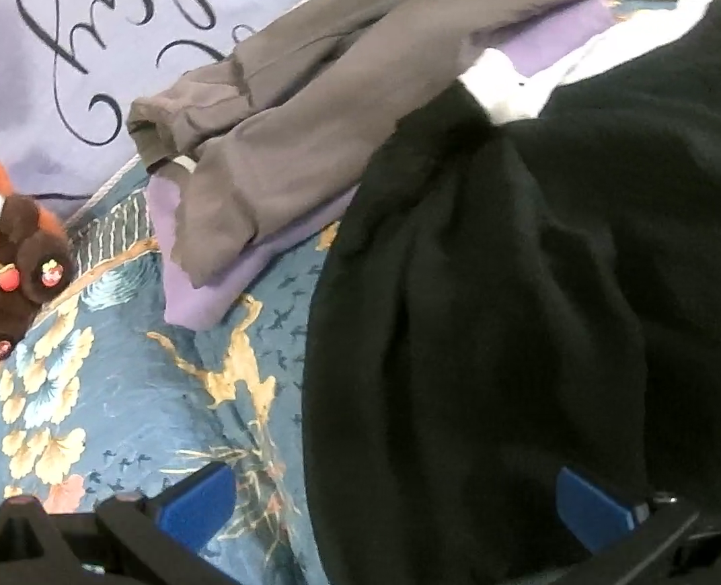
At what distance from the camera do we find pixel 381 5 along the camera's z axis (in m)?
0.316

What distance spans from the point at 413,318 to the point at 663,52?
0.233m

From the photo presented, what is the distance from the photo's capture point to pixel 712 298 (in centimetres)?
17.0

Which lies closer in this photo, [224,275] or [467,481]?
[467,481]

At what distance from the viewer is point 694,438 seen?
0.508 feet

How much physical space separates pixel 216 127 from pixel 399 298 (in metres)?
0.184

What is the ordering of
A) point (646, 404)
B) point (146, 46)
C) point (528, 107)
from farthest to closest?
point (146, 46) > point (528, 107) > point (646, 404)

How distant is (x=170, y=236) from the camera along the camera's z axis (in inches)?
15.59

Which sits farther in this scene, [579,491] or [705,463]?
[705,463]

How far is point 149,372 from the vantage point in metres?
0.365

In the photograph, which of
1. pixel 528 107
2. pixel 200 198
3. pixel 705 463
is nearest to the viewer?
pixel 705 463

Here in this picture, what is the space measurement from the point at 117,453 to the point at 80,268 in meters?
0.261

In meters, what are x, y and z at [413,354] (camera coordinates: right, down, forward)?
(0.024, 0.028, 0.225)

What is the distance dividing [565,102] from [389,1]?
0.149 meters

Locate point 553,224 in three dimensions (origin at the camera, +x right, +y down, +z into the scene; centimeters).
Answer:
(8.7, -3.2, 21.8)

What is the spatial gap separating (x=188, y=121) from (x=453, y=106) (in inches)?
7.05

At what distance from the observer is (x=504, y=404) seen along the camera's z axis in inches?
7.77

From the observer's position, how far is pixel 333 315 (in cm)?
26.3

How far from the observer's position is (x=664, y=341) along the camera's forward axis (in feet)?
0.580

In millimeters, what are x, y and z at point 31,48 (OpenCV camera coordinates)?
(-406, -311, 472)

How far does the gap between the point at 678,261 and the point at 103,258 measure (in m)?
0.506

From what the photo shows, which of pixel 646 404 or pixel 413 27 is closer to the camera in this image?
pixel 646 404

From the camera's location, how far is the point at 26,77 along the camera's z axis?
0.485 metres
